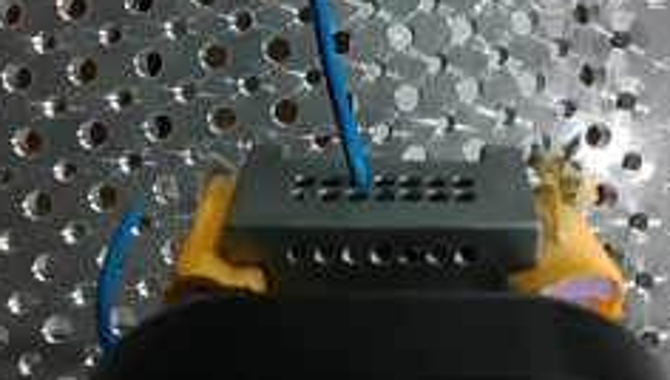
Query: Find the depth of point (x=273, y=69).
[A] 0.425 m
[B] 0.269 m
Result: [B]
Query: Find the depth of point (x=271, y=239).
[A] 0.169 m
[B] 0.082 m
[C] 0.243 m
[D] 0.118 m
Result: [D]
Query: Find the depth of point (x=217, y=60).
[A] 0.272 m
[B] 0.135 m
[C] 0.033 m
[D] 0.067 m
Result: [A]
